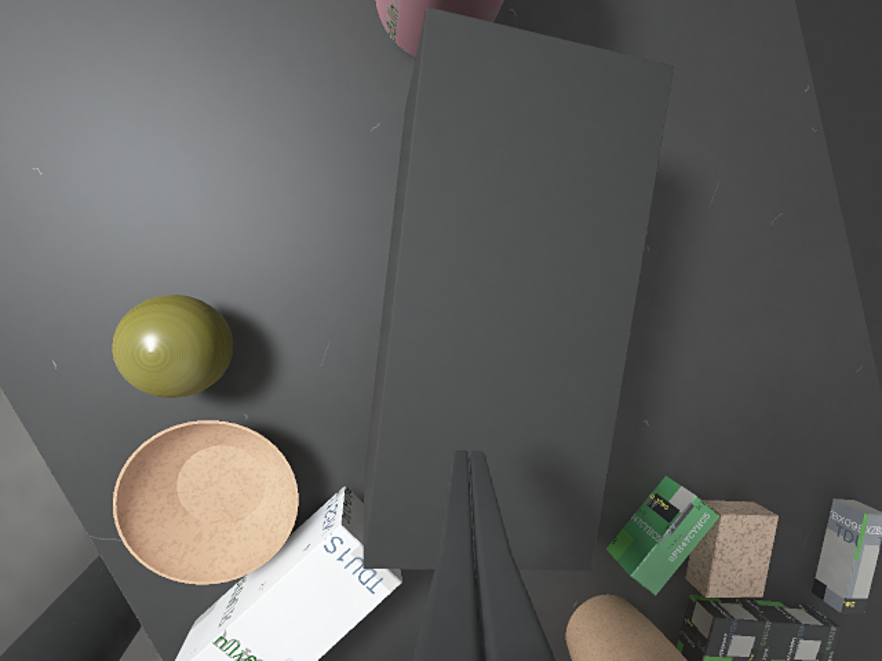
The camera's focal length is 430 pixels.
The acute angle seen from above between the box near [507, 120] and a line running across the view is 83 deg.
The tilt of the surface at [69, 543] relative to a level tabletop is 90 deg.
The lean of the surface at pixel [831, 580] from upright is 0 deg.
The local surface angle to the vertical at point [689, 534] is 90 deg.
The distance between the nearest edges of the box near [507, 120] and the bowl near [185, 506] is 3.9 cm.
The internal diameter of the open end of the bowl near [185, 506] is 9.7 cm.
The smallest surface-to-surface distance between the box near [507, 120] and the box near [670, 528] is 9.3 cm.
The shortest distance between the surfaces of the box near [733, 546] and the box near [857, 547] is 7.5 cm.
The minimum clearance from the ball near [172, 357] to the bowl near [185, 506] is 1.6 cm.
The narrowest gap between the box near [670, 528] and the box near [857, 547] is 13.8 cm.
